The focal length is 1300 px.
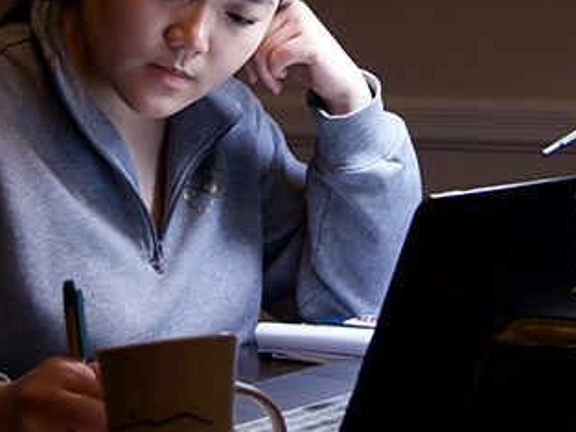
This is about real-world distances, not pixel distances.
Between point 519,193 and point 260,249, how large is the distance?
55 centimetres

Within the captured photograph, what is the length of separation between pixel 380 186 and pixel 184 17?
0.36 m

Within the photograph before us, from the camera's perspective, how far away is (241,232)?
141 centimetres

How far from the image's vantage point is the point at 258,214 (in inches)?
56.8

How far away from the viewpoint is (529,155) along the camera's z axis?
242 cm

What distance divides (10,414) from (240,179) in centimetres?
68

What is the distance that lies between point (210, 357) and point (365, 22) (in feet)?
6.53

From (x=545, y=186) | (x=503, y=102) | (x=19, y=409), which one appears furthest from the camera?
(x=503, y=102)

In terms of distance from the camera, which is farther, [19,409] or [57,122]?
[57,122]

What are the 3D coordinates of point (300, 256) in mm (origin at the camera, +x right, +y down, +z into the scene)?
(15, 47, 1514)

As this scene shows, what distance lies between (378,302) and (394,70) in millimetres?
1129

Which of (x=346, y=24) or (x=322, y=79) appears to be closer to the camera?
(x=322, y=79)

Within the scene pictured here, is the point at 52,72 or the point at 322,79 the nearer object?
the point at 52,72

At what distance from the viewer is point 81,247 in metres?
1.21

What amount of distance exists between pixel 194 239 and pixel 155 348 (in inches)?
28.4

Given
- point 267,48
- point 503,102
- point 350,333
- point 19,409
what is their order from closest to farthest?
point 19,409
point 350,333
point 267,48
point 503,102

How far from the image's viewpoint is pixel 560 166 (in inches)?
93.1

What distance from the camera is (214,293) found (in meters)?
1.34

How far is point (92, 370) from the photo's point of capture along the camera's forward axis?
788mm

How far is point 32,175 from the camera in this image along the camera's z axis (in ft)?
3.90

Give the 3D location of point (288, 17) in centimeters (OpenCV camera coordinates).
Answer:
(0, -22, 145)

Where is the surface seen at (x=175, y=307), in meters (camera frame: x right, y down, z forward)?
(-0.11, 0.09, 1.30)

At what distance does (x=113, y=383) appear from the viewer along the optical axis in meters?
0.63
